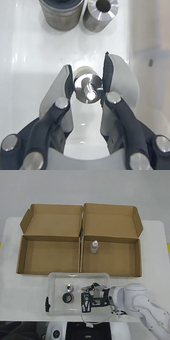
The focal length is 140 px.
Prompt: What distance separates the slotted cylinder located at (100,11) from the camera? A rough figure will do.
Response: 167 mm.

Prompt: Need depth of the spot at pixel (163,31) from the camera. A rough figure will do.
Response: 142 mm.

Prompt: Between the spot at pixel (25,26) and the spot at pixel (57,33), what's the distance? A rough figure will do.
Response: 46 mm.

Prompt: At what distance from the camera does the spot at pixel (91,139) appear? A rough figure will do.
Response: 226 mm.

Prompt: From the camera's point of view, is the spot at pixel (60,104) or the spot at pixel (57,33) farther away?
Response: The spot at pixel (57,33).

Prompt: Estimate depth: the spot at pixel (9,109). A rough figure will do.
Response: 204 mm.

